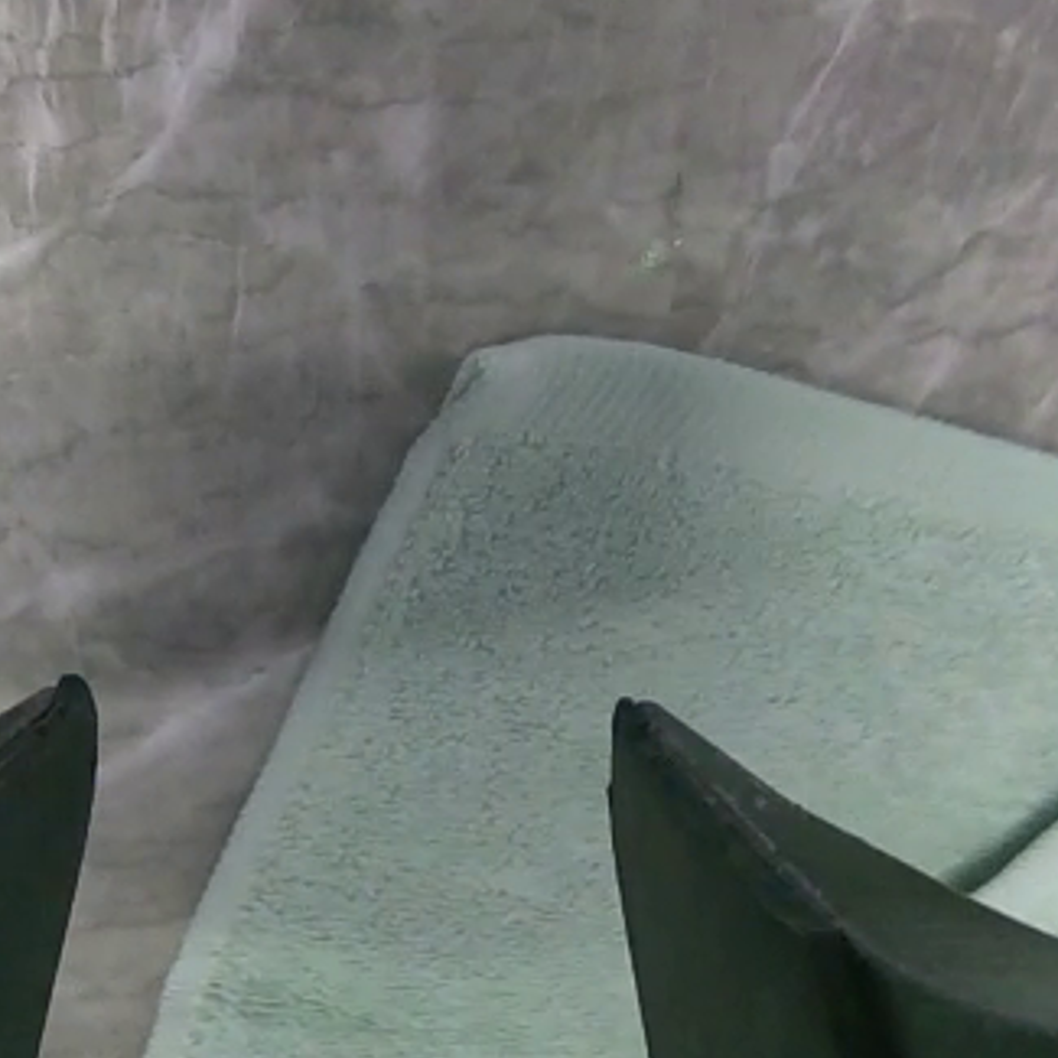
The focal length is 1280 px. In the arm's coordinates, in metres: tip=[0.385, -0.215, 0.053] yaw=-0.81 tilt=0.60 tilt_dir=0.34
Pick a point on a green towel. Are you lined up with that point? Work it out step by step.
Green towel: at (971, 642)
Going straight down, the gripper lands at: (289, 607)
Offset right in the image ≈ 0.117 m
Offset up in the image ≈ -0.016 m
Image right, in the arm's axes = (cos(yaw), sin(yaw)) = (cos(-0.81), sin(-0.81)) = (0.689, -0.724)
Image up, in the arm's axes = (-sin(yaw), cos(yaw)) = (0.724, 0.689)
Move = offset right * image right + offset up * image up = 0.117 * (0.689, -0.724) + (-0.016) * (0.724, 0.689) = (0.069, -0.096) m
Target = tip + move = (0.385, -0.215) + (0.069, -0.096) = (0.454, -0.311) m
Distance to move = sqrt(0.069^2 + (-0.096)^2) = 0.118 m
Lined up (within 0.02 m)? 0.118 >= 0.02, so no
